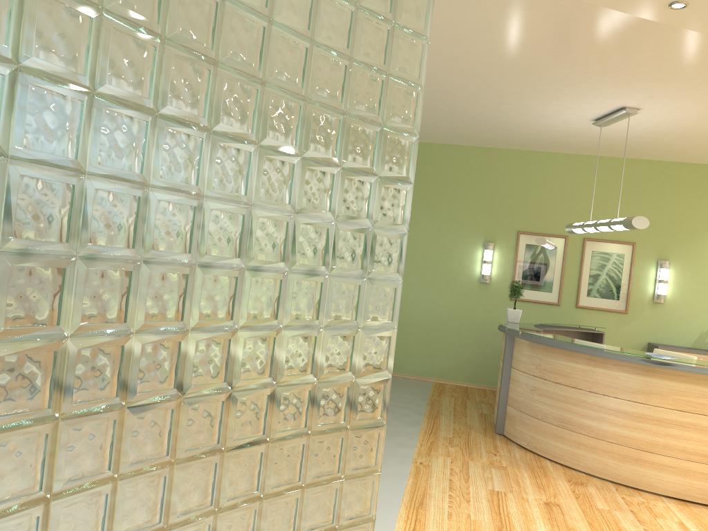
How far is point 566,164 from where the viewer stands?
28.6ft

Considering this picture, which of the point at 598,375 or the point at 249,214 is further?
the point at 598,375

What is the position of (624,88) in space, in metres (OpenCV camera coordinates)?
(2.48, -1.62, 5.62)

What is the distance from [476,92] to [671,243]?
409cm

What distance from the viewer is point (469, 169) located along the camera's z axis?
8960 mm

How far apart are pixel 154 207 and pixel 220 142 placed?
31 cm

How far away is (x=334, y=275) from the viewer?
229 centimetres

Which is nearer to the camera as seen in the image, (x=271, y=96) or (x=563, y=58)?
(x=271, y=96)

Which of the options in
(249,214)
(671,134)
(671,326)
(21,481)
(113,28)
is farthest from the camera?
(671,326)

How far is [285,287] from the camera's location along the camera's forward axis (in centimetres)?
213

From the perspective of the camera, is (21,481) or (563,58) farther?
(563,58)

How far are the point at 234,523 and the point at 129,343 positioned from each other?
0.79 m

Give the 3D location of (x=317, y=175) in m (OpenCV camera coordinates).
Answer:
(-0.13, -0.32, 2.20)

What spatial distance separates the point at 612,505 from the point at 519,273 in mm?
4466

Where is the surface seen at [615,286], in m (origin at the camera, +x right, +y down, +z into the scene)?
(3.67, 0.30, 8.60)

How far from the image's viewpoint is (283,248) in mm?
2110

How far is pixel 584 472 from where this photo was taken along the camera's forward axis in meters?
5.48

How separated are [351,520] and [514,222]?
6994 mm

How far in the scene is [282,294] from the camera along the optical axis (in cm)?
212

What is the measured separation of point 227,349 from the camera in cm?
196

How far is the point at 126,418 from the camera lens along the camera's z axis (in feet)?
5.47

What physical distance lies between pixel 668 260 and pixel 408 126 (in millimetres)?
7297

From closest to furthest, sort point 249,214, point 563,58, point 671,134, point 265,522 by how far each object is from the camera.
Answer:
point 249,214
point 265,522
point 563,58
point 671,134
